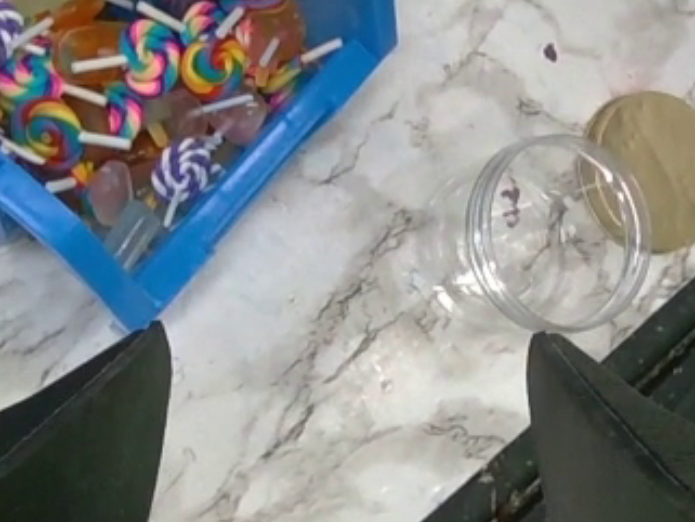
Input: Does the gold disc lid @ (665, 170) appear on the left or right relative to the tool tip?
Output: right
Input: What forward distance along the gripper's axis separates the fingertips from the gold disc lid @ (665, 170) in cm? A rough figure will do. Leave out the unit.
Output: 23
